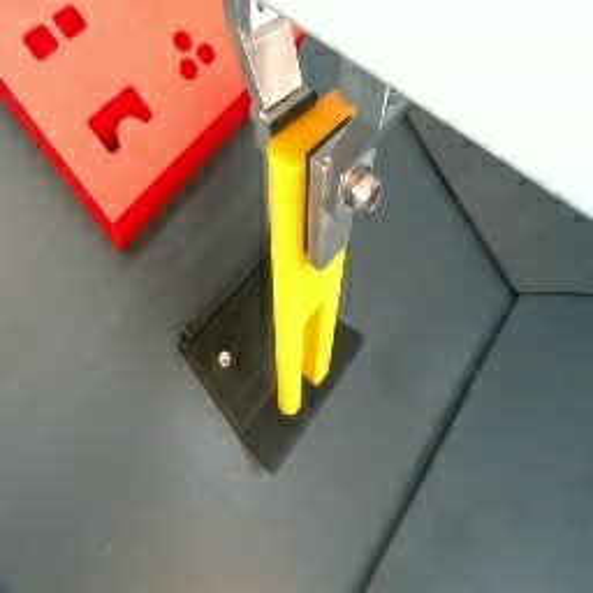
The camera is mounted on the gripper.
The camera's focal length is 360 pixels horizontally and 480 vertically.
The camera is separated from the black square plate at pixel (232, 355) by 0.311 meters.
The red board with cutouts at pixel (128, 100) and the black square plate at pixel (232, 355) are 0.176 meters apart.
